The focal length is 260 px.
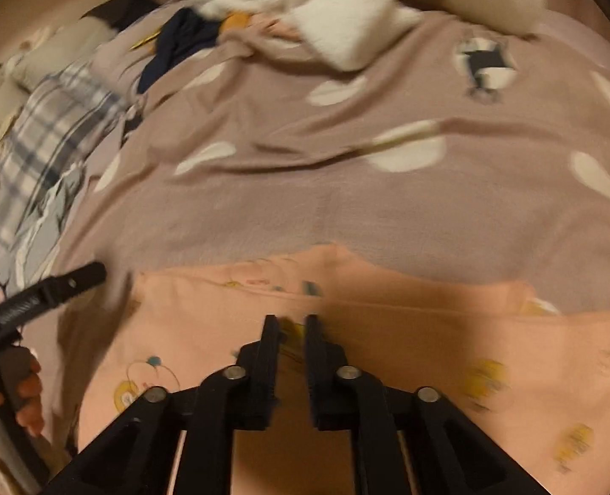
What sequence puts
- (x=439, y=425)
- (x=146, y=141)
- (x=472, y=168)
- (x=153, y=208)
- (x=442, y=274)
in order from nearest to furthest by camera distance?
(x=439, y=425), (x=442, y=274), (x=472, y=168), (x=153, y=208), (x=146, y=141)

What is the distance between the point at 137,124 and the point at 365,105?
32.4cm

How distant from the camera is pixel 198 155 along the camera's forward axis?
0.789 feet

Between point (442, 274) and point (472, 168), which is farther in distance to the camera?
point (472, 168)

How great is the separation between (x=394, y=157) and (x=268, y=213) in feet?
0.320

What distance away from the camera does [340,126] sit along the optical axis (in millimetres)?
193

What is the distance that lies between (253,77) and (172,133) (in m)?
0.121

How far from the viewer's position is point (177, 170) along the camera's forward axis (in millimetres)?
242

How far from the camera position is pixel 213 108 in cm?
24.9

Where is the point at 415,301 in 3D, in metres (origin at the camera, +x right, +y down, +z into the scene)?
(0.057, 0.027, 0.124)

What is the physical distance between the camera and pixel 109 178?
0.265 meters

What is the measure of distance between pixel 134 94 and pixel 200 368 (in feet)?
2.134

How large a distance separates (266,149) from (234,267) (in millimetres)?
102

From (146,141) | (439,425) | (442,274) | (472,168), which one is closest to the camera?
(439,425)

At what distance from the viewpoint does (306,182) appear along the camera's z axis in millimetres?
183

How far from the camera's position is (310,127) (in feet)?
0.657

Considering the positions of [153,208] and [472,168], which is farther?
[153,208]

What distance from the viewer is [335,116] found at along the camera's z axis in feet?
0.643

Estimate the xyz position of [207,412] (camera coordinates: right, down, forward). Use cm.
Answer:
(-2.6, 4.5, 5.8)

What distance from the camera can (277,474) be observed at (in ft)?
0.303

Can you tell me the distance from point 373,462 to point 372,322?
0.271 feet

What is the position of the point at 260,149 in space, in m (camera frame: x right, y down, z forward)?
(-0.036, -0.082, 0.206)

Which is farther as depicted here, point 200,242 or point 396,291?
point 200,242
